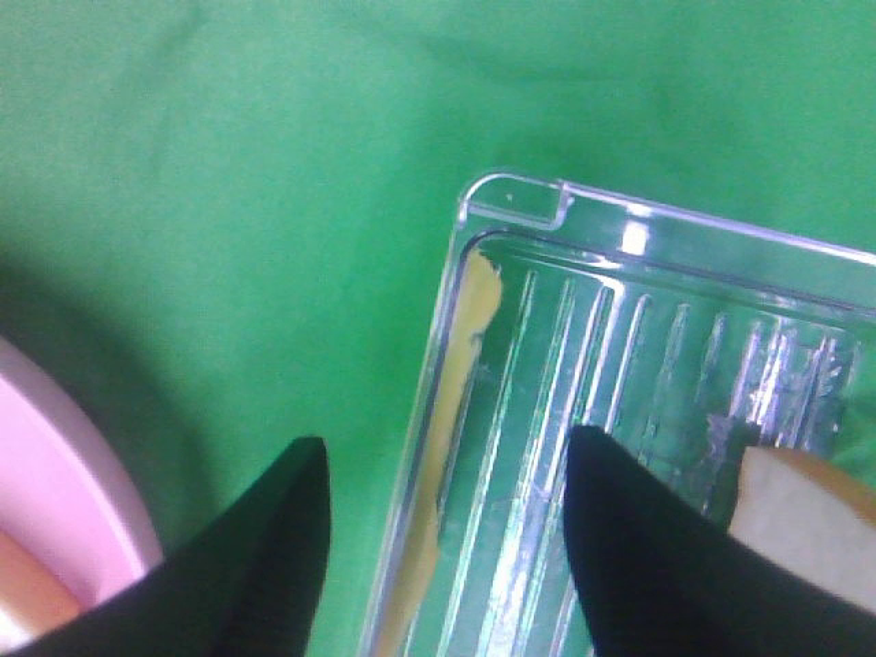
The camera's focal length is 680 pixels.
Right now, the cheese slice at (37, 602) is 0.120 m from the gripper tips.
